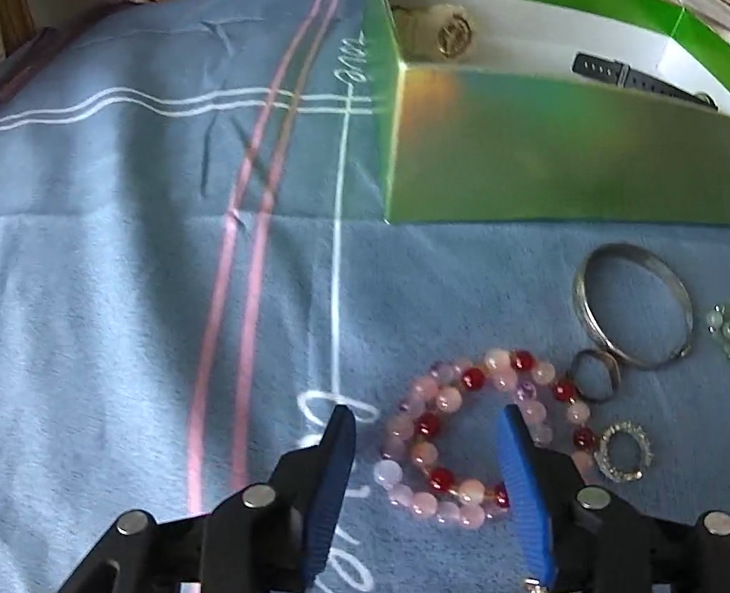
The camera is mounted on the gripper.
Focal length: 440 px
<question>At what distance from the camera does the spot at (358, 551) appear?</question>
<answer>The depth is 11.2 cm.</answer>
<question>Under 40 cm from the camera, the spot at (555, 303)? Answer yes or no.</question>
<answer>yes</answer>
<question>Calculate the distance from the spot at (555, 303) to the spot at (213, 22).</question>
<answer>approx 34.8 cm</answer>
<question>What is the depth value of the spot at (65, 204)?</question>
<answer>Close to 18.9 cm.</answer>
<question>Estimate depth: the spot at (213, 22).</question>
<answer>Approximately 30.2 cm.</answer>
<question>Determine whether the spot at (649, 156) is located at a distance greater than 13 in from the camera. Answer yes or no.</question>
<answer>no</answer>
